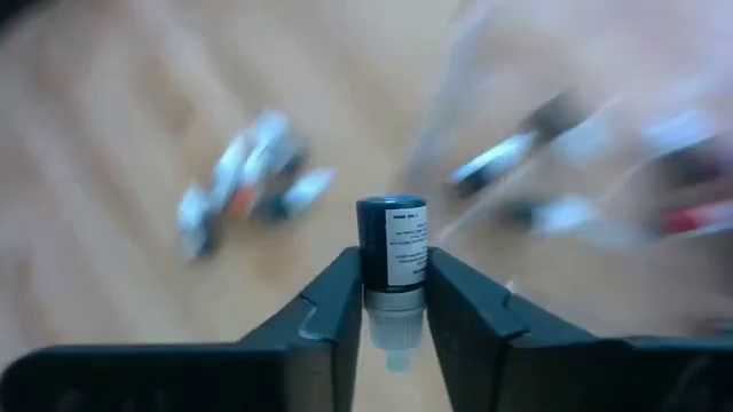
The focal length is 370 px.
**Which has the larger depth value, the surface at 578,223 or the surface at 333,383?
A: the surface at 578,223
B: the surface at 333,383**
A

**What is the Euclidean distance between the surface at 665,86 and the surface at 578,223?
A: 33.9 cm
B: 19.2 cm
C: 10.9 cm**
C

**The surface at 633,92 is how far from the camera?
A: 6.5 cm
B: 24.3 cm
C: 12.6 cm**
B

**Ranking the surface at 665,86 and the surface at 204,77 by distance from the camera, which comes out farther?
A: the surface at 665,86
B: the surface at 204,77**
B

